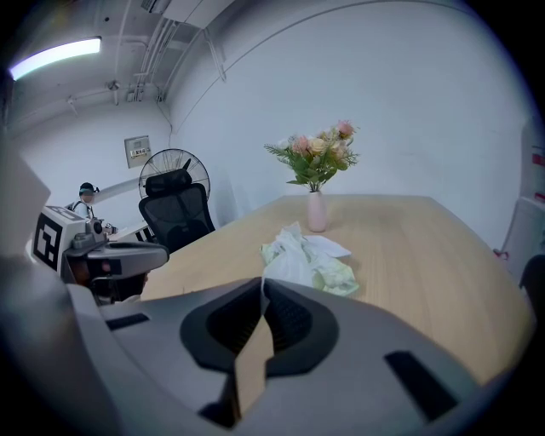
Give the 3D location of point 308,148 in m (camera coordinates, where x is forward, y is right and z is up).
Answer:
(0.268, 0.094, 0.158)

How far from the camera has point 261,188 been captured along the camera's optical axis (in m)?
1.15

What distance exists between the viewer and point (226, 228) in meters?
0.56

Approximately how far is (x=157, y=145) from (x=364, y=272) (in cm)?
309.7

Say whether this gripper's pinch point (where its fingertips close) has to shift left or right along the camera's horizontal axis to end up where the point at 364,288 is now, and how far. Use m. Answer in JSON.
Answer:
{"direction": "right", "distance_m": 0.172}

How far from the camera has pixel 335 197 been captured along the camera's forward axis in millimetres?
701

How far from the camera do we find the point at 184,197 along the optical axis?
2.968 ft

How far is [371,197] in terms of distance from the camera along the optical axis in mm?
587

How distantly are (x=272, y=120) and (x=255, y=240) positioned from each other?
0.93m

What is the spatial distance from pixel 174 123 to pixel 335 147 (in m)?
2.87

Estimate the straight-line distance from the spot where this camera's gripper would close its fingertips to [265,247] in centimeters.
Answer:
16.3

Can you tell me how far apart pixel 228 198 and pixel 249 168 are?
0.51m

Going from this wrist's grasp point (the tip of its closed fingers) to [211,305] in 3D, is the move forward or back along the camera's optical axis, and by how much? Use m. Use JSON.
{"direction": "back", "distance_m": 0.046}

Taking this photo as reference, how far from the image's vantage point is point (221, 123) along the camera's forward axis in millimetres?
1145

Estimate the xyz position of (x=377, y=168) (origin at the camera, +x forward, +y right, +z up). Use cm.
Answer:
(58.1, 63.1, 28.3)

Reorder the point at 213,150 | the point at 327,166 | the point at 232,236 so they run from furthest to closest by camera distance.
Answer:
the point at 213,150 > the point at 232,236 > the point at 327,166

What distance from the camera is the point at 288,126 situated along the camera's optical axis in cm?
80.1

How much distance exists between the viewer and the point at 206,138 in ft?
4.48

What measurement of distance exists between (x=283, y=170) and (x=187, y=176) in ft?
2.50

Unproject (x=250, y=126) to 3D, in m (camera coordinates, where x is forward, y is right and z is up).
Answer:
(0.972, -0.149, 0.786)

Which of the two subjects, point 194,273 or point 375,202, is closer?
point 194,273

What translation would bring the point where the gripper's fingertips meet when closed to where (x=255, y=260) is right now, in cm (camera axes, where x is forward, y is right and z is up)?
(21.0, -2.4, -5.6)

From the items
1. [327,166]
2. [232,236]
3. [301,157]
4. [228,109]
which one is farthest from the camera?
[228,109]

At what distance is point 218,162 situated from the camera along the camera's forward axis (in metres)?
1.38

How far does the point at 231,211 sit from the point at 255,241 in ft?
4.02

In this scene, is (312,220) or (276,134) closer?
(312,220)

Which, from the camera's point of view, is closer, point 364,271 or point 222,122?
point 364,271
